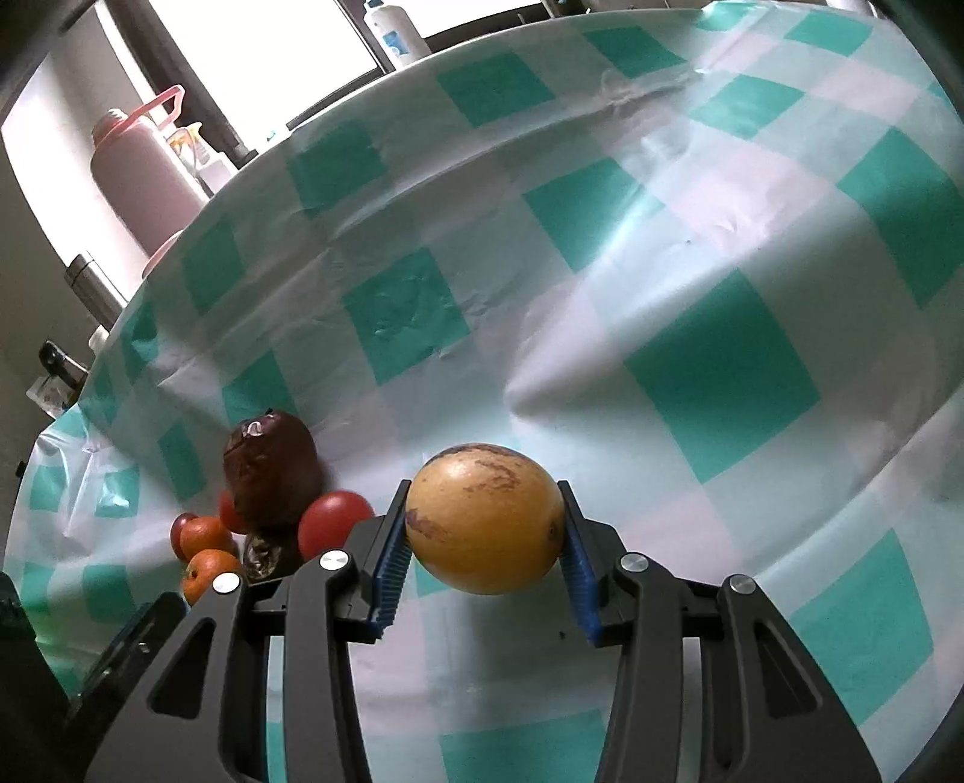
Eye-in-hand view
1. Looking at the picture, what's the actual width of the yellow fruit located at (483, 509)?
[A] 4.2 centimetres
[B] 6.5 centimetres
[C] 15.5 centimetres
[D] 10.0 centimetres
A
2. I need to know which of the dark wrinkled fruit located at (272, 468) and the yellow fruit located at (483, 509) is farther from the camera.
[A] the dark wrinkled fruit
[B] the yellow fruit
A
